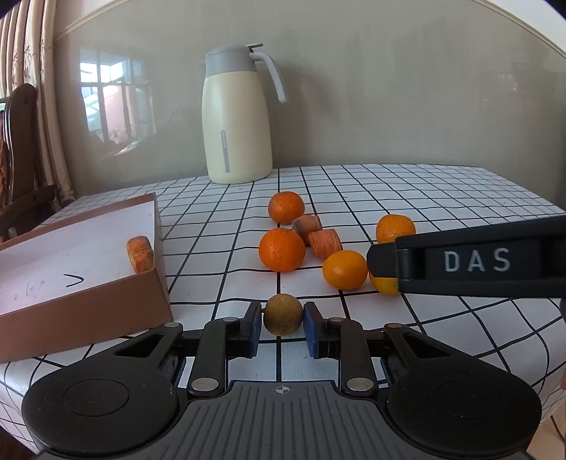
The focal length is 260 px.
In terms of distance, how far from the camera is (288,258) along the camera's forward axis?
0.214 metres

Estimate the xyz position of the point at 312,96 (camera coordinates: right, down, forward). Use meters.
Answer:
(0.068, -0.336, 0.529)

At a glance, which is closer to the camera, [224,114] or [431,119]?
[224,114]

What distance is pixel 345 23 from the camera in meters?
0.440

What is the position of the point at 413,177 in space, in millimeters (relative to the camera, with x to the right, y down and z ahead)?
(259, -135, 471)

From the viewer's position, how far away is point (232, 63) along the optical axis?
0.390m

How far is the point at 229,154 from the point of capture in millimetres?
456

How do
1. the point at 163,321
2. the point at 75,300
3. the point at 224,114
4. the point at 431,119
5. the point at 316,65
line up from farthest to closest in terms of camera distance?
1. the point at 431,119
2. the point at 316,65
3. the point at 224,114
4. the point at 163,321
5. the point at 75,300

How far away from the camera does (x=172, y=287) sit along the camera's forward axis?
215 mm

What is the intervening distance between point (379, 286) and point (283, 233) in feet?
0.291

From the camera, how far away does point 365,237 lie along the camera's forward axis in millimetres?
270

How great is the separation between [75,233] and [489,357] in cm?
45.7

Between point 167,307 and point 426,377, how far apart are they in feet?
0.532

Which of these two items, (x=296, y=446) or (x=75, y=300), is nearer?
(x=296, y=446)

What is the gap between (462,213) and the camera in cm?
30.8

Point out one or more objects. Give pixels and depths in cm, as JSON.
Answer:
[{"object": "small brownish-yellow round fruit", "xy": [283, 314], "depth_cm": 13.9}, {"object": "brown box", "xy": [106, 301], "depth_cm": 14.4}, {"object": "checked tablecloth", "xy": [442, 198], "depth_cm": 36.4}]

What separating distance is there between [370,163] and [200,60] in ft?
1.571

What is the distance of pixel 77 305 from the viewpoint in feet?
0.441
